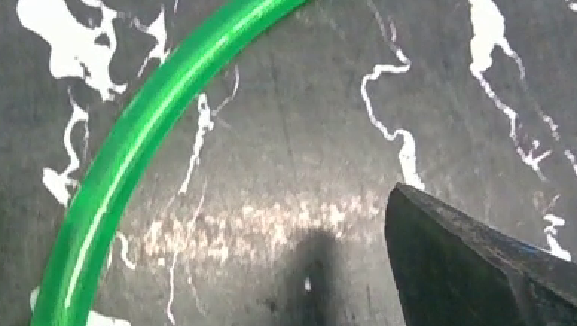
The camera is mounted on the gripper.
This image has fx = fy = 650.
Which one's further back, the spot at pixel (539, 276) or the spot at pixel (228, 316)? spot at pixel (228, 316)
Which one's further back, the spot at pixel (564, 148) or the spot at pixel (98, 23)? spot at pixel (564, 148)
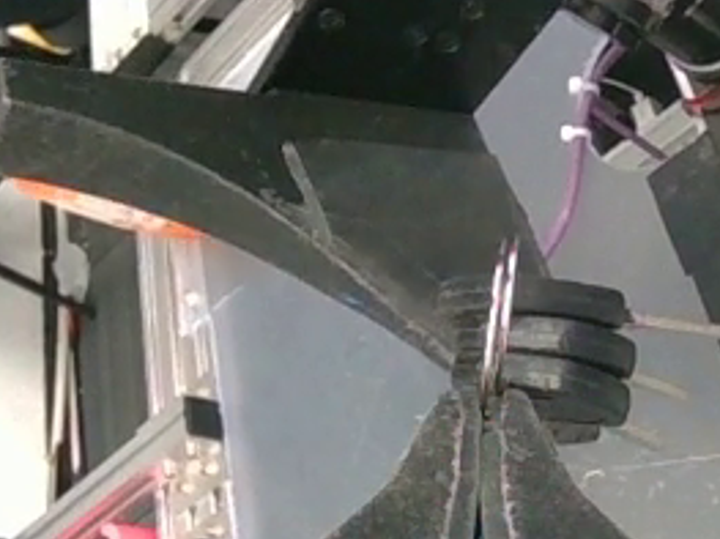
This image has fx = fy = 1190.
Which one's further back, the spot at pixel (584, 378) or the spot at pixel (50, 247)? spot at pixel (50, 247)
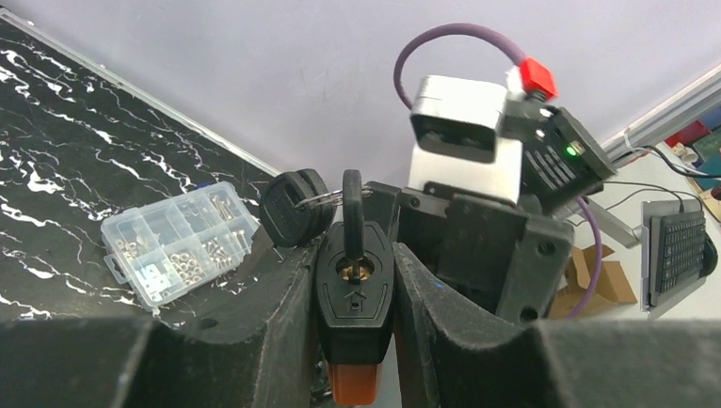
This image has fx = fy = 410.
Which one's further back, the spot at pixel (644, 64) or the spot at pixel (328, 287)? spot at pixel (644, 64)
